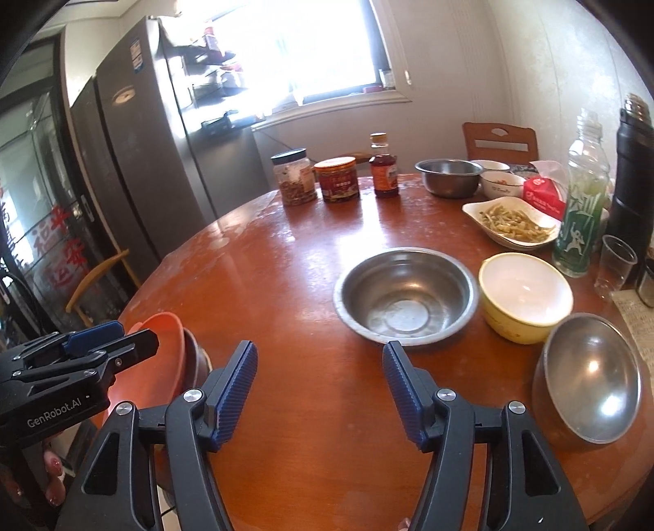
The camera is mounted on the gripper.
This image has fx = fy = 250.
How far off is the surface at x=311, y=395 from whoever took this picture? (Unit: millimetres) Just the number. 214
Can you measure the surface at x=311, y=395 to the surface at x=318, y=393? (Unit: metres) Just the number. 0.007
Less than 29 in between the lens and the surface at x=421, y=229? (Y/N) Y.
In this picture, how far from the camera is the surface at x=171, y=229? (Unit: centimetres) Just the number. 104.8
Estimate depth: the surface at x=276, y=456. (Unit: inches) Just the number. 6.7
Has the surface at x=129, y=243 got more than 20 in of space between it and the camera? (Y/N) Y.
